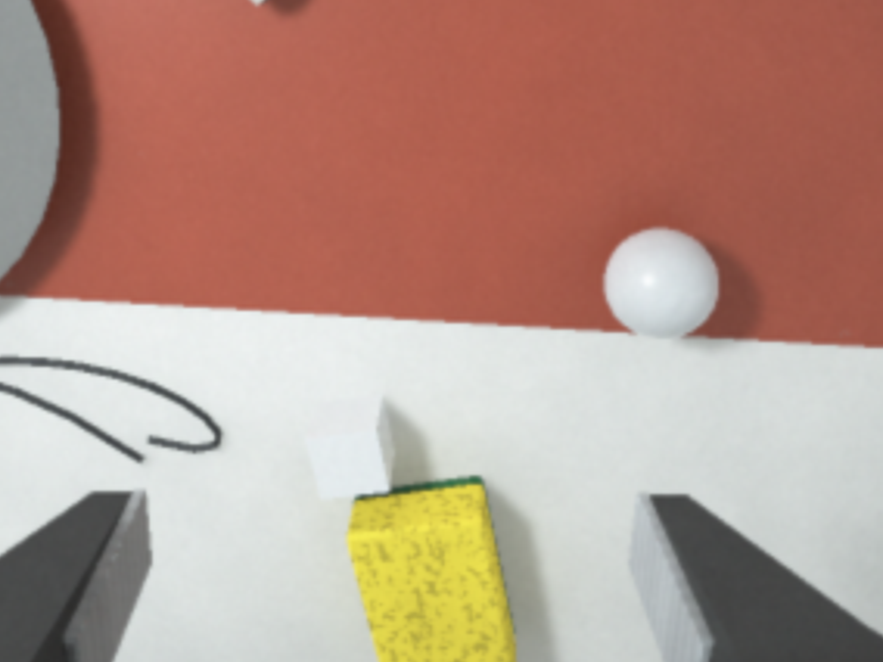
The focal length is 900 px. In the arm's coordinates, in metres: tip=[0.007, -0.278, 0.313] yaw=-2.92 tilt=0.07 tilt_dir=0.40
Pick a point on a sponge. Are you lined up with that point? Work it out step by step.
Sponge: pixel (433, 588)
Where the gripper would land: (439, 149)
Offset right in the picture ≈ 0.004 m
Offset up in the picture ≈ -0.188 m
Picture right, in the arm's axes = (cos(yaw), sin(yaw)) = (cos(-2.92), sin(-2.92)) = (-0.976, -0.220)
Picture up, in the arm's axes = (-sin(yaw), cos(yaw)) = (0.220, -0.976)
Move = offset right × picture right + offset up × picture up = 0.004 × (-0.976, -0.220) + (-0.188) × (0.220, -0.976) = (-0.045, 0.183) m
Goal = tip + move = (0.007, -0.278) + (-0.045, 0.183) = (-0.038, -0.095) m
Length of the move = √((-0.045)² + 0.183²) = 0.188 m
Lined up (within 0.02 m)? 0.188 ≥ 0.02, so no
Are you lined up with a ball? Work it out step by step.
Ball: pixel (660, 284)
Where the gripper would land: (439, 149)
Offset right in the picture ≈ 0.083 m
Offset up in the picture ≈ -0.038 m
Picture right, in the arm's axes = (cos(yaw), sin(yaw)) = (cos(-2.92), sin(-2.92)) = (-0.976, -0.220)
Picture up, in the arm's axes = (-sin(yaw), cos(yaw)) = (0.220, -0.976)
Move = offset right × picture right + offset up × picture up = 0.083 × (-0.976, -0.220) + (-0.038) × (0.220, -0.976) = (-0.089, 0.019) m
Goal = tip + move = (0.007, -0.278) + (-0.089, 0.019) = (-0.082, -0.259) m
Length of the move = √((-0.089)² + 0.019²) = 0.091 m
Lined up (within 0.02 m)? 0.091 ≥ 0.02, so no
